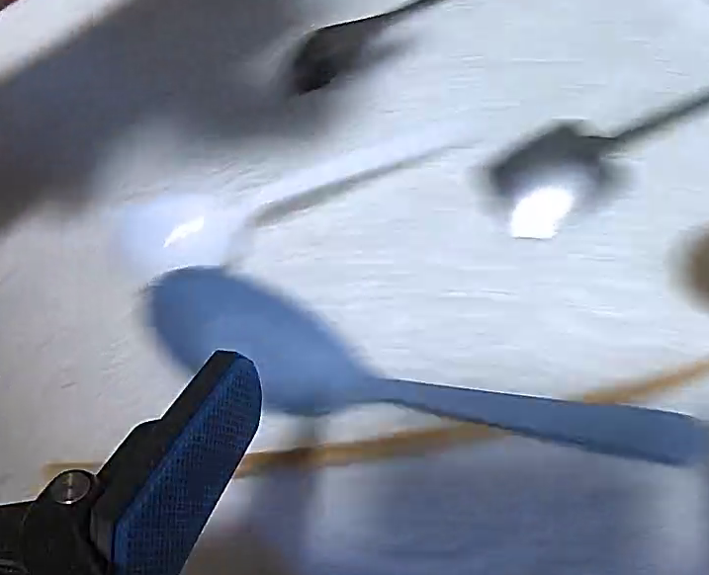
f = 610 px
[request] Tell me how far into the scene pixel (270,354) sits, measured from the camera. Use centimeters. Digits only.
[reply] 16.7
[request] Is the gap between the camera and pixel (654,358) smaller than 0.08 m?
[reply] No.
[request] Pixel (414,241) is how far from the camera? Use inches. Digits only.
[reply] 7.4
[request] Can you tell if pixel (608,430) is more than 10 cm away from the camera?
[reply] Yes.
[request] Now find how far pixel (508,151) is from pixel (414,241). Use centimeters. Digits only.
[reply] 4.7
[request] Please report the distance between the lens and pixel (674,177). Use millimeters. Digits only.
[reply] 186
